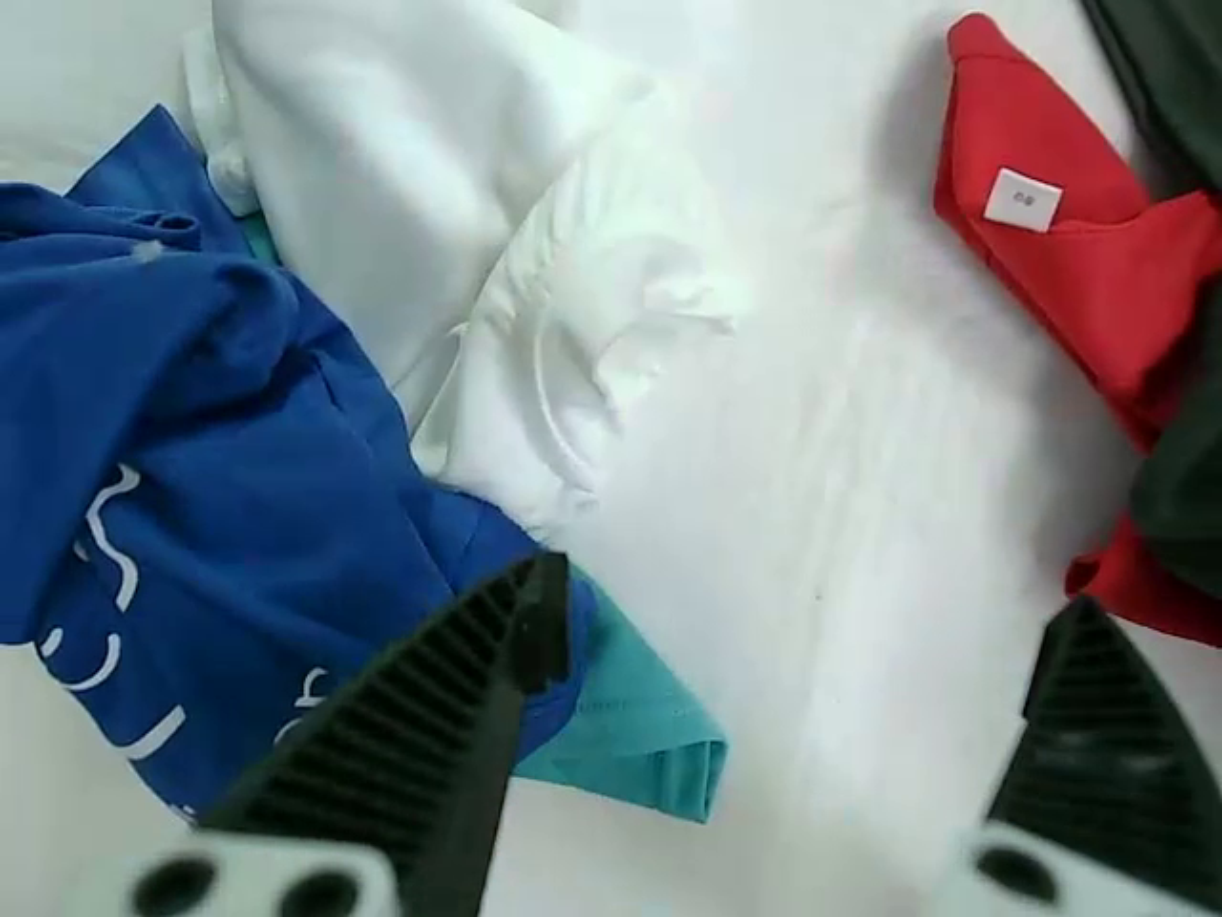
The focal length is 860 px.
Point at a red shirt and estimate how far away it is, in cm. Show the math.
Pixel: (1091, 247)
Endpoints: (955, 67), (1192, 342)
Size in pixels = √((1192 - 955)² + (342 - 67)²) = 363 px
True size ≈ 9.4 cm
Depth = focal length · true size / size in pixels = 860 · 9.4 / 363 = 22.3 cm
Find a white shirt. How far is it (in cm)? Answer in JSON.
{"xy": [478, 193], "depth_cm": 22.6}
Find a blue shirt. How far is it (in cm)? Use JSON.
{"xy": [212, 438], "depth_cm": 19.9}
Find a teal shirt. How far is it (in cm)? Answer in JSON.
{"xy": [642, 726], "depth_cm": 26.1}
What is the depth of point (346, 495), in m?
0.20
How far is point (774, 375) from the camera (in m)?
0.26
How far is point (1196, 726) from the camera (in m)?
0.25
